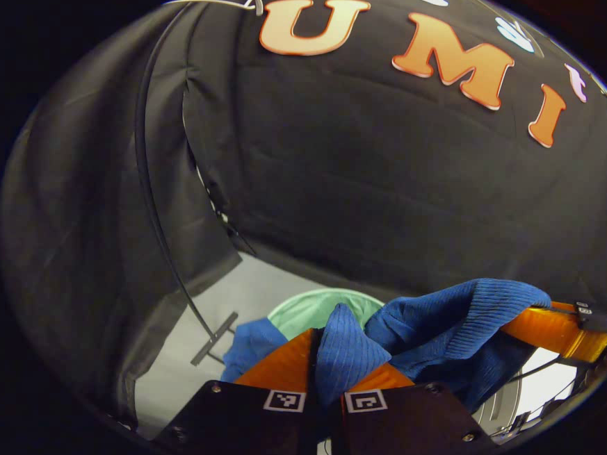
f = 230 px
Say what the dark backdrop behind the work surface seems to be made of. Black fabric
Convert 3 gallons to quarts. 12 quarts
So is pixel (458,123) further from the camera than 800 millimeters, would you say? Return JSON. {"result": false}
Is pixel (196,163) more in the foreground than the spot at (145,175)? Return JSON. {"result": false}
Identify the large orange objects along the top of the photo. They are the decorative letters U, M and I.
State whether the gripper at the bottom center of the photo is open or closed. Closed, pinching something
